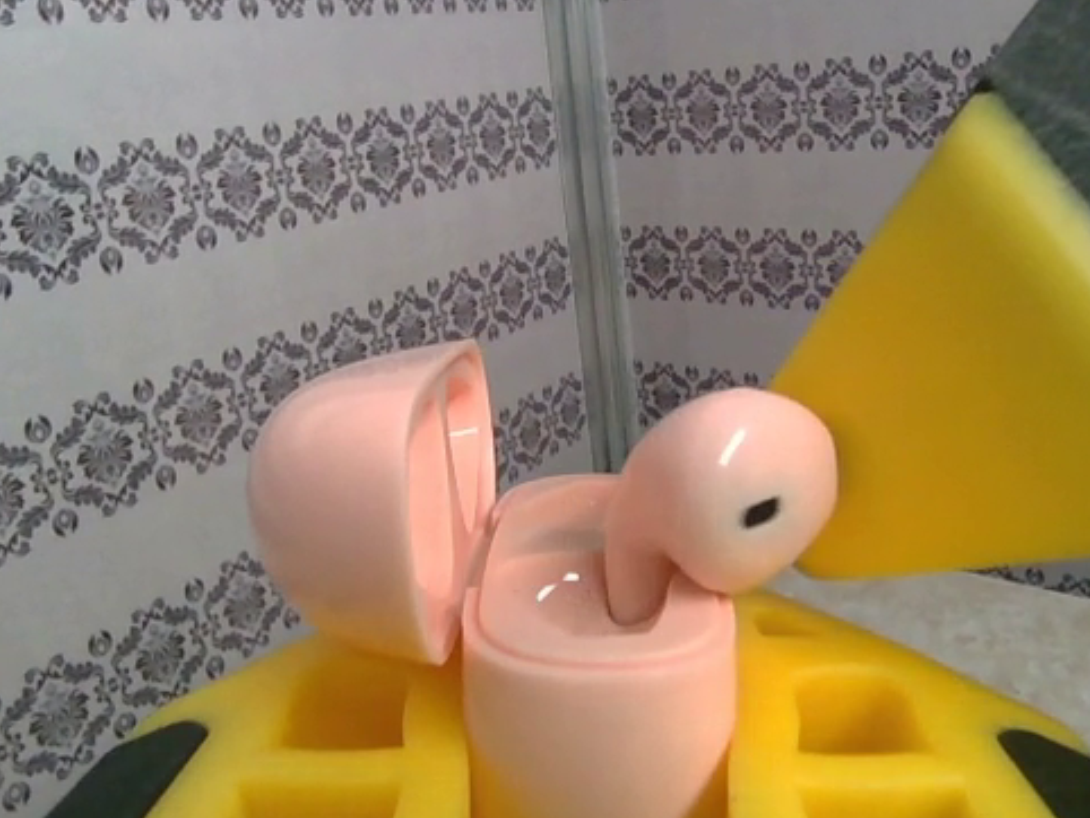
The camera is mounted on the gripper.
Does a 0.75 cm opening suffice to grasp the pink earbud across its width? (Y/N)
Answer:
N
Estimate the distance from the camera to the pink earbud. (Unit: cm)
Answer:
6.5
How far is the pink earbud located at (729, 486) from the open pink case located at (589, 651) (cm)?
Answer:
1.5
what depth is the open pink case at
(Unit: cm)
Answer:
5.8
